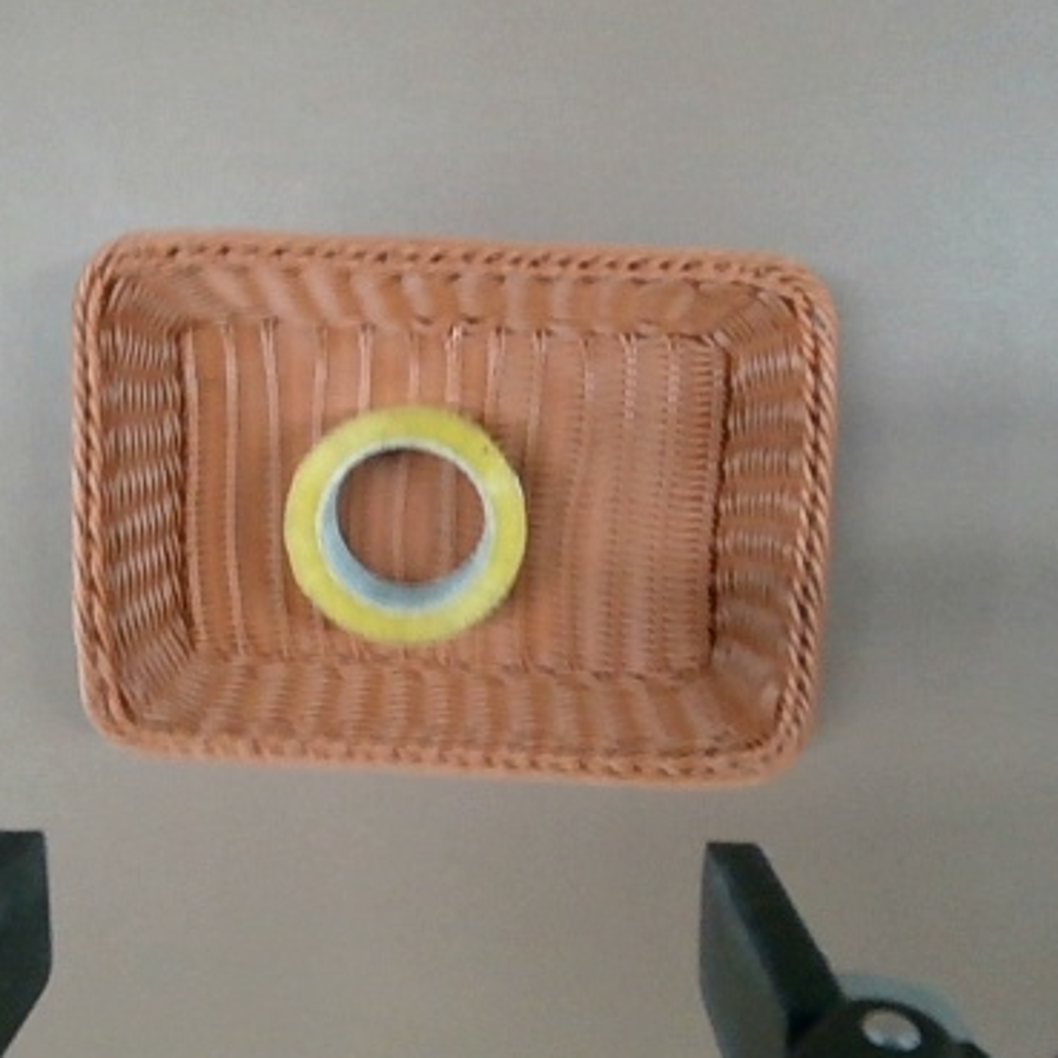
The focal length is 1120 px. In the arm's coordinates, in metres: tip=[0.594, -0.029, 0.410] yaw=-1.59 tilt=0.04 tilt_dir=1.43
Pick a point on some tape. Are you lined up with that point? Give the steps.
Tape: pixel (385, 612)
Going straight down, the gripper lands at: (459, 537)
Error right in the picture ≈ -0.035 m
Error up in the picture ≈ -0.032 m
Picture right, in the arm's axes = (cos(yaw), sin(yaw)) = (cos(-1.59), sin(-1.59)) = (-0.019, -1.000)
Picture up, in the arm's axes = (-sin(yaw), cos(yaw)) = (1.000, -0.019)
Move = error right × picture right + error up × picture up = -0.035 × (-0.019, -1.000) + (-0.032) × (1.000, -0.019) = (-0.031, 0.036) m
Target = tip + move = (0.594, -0.029) + (-0.031, 0.036) = (0.563, 0.007) m
Length of the move = √((-0.031)² + 0.036²) = 0.048 m
Lined up (within 0.02 m)? 0.048 ≥ 0.02, so no
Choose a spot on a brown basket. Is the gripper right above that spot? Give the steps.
Brown basket: pixel (652, 385)
Going straight down, the gripper lands at: (459, 537)
Error right in the picture ≈ 0.099 m
Error up in the picture ≈ 0.075 m
Picture right, in the arm's axes = (cos(yaw), sin(yaw)) = (cos(-1.59), sin(-1.59)) = (-0.019, -1.000)
Picture up, in the arm's axes = (-sin(yaw), cos(yaw)) = (1.000, -0.019)
Move = error right × picture right + error up × picture up = 0.099 × (-0.019, -1.000) + 0.075 × (1.000, -0.019) = (0.073, -0.100) m
Target = tip + move = (0.594, -0.029) + (0.073, -0.100) = (0.667, -0.129) m
Length of the move = √(0.073² + (-0.100)²) = 0.124 m
Lined up (within 0.02 m)? 0.124 ≥ 0.02, so no
